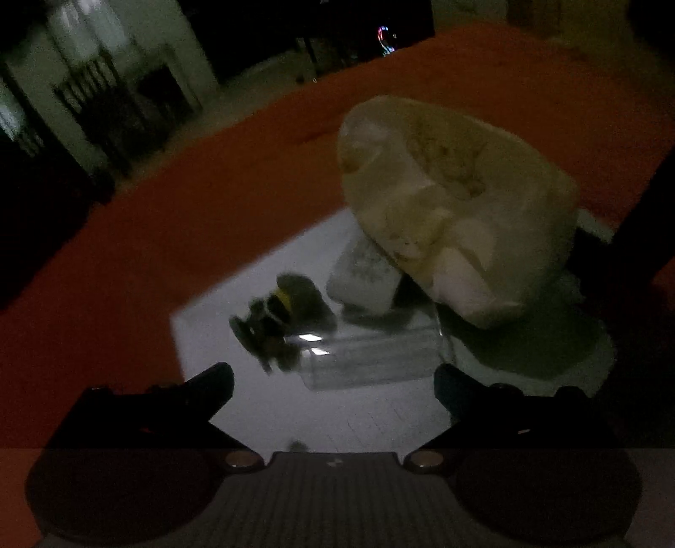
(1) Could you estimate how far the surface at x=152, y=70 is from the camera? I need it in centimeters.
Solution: 158.8
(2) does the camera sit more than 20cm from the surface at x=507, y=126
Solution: Yes
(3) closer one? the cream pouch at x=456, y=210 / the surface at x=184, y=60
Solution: cream pouch at x=456, y=210
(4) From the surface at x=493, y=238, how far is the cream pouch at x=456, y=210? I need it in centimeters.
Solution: 2.6
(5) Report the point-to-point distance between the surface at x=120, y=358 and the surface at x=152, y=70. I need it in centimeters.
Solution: 246.3
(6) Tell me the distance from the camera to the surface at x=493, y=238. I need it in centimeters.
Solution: 14.1
